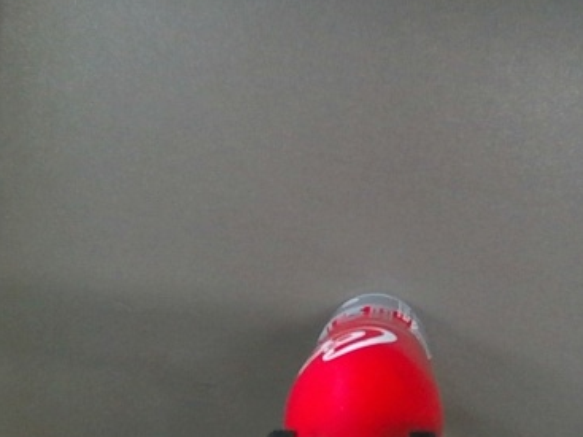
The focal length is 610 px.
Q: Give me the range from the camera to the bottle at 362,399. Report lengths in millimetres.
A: 154 mm.
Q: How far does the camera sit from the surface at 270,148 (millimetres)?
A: 302 mm.
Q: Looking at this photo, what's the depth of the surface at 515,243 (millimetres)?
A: 284 mm.
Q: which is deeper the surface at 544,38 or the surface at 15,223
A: The surface at 15,223.
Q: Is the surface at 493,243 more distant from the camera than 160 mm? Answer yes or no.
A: Yes.
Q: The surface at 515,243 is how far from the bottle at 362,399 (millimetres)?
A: 161 mm.
